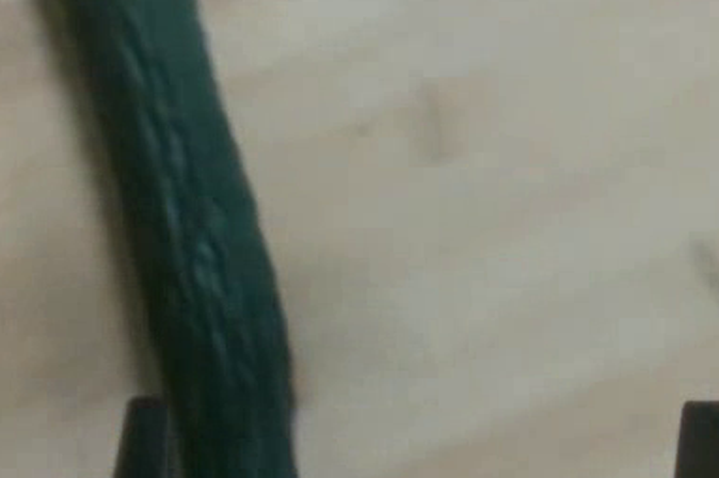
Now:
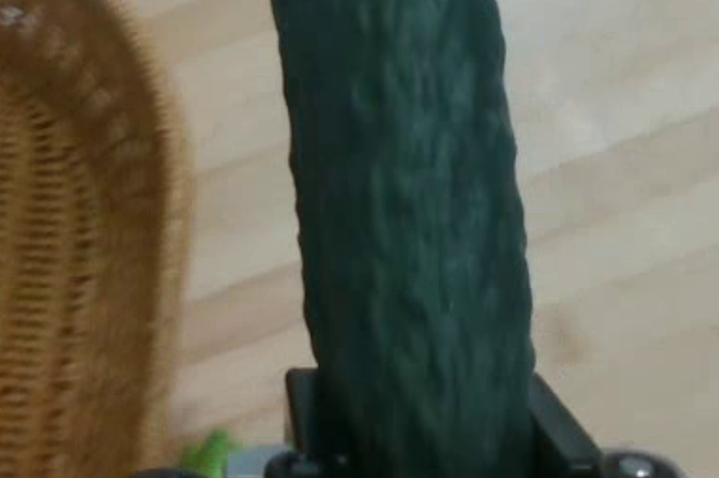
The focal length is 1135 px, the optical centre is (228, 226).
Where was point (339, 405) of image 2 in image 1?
moved
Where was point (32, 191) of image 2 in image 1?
out of view
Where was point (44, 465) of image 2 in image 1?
out of view
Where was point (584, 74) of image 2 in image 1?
out of view
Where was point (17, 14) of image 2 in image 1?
out of view
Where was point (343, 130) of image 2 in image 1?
moved
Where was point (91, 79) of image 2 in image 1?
out of view
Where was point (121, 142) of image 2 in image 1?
out of view
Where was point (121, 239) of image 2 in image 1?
out of view
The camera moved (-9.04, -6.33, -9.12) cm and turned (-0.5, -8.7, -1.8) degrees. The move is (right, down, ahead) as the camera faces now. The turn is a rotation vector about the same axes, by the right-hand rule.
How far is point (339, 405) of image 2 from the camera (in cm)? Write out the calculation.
Same point in image 1: it moved, so can't triangulate
Depth ≈ 14.9 cm
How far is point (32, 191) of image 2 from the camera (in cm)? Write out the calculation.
Same point in image 1: out of view, so can't triangulate
Depth ≈ 45.1 cm
